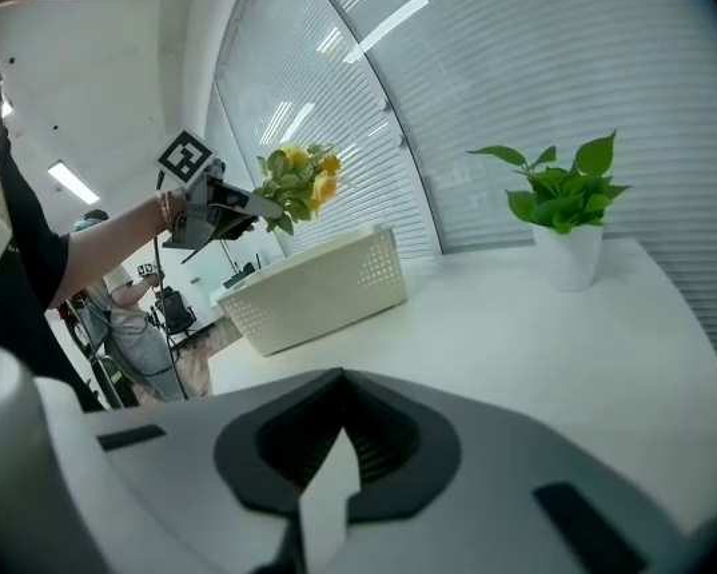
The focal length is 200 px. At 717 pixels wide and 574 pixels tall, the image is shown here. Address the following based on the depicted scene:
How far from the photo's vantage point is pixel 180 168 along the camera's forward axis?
0.169m

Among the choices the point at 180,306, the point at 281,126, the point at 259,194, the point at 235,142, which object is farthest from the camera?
the point at 180,306

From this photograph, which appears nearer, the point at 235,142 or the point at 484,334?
the point at 484,334

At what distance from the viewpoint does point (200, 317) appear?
3239 mm

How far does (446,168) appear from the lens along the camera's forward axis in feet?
1.406

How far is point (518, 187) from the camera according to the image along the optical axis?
1.126 ft

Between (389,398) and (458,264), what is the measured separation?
1.388ft

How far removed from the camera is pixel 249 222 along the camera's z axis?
0.952 ft

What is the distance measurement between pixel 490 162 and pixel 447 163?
10.2cm

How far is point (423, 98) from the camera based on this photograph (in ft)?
1.167

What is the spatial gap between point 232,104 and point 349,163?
1125mm

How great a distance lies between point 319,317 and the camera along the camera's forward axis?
352 mm

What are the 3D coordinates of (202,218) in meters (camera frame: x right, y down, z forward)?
(-0.206, -0.088, 0.215)

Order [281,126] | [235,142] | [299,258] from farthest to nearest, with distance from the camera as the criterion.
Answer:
[235,142]
[281,126]
[299,258]

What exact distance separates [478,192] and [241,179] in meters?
1.605

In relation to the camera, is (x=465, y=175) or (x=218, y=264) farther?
(x=218, y=264)

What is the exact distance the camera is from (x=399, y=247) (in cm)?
65.5

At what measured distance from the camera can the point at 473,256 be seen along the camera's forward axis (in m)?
0.431

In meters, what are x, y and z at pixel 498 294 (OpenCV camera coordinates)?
(0.217, 0.014, 0.279)

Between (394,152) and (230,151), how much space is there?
4.805ft

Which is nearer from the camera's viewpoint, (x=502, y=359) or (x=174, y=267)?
(x=502, y=359)

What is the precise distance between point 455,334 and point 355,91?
669 mm

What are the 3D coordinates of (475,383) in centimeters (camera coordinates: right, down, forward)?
(11.5, 9.6, 17.4)
